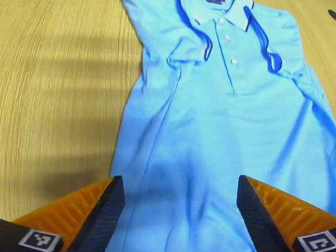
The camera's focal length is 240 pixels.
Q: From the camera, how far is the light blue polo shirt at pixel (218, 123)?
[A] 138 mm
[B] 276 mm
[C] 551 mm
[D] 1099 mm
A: B
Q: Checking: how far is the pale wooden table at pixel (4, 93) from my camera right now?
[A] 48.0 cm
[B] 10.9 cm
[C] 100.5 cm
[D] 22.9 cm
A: D
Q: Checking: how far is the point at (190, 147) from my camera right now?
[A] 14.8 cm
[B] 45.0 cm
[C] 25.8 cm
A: C
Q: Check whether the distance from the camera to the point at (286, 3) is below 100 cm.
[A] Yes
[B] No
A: A
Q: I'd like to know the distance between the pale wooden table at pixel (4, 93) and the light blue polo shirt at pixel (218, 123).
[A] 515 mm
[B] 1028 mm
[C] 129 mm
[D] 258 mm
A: D
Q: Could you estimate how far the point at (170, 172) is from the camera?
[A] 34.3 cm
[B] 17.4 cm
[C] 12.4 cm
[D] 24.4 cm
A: D
